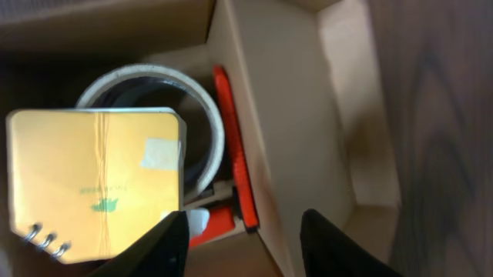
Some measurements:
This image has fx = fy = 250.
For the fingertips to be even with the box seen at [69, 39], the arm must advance 80 millimeters.
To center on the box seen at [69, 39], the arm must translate left.
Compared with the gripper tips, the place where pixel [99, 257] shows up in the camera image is lower.
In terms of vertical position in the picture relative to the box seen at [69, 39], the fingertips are further down.
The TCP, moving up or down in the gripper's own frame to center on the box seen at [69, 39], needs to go 63 millimeters up.
